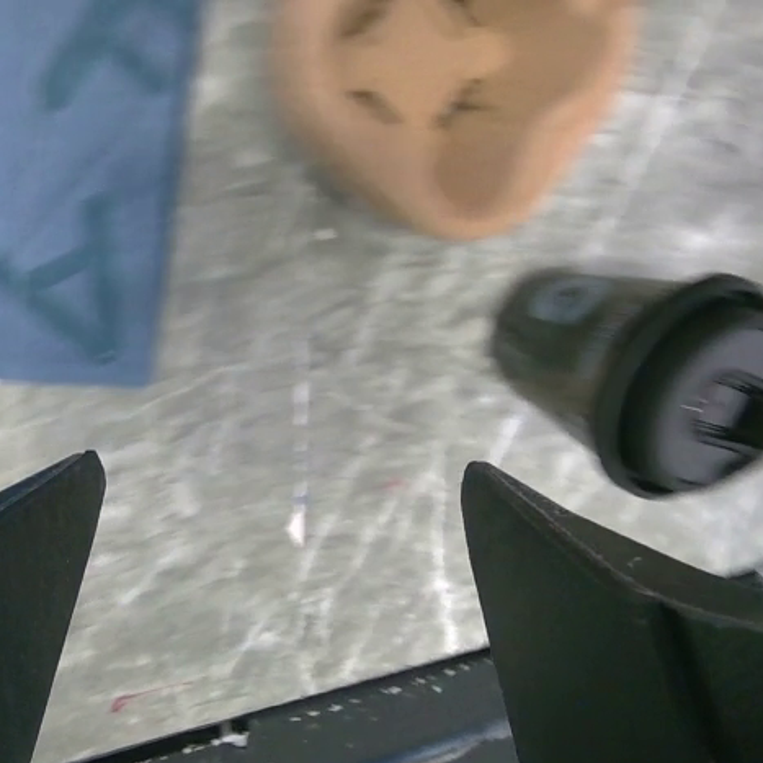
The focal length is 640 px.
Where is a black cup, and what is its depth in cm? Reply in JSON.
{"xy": [664, 374], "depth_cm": 22.0}
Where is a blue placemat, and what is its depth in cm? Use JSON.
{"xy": [22, 121], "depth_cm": 21.1}
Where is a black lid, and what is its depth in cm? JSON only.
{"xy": [708, 401], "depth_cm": 22.7}
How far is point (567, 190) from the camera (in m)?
0.301
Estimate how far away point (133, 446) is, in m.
0.270
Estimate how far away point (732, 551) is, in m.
0.463
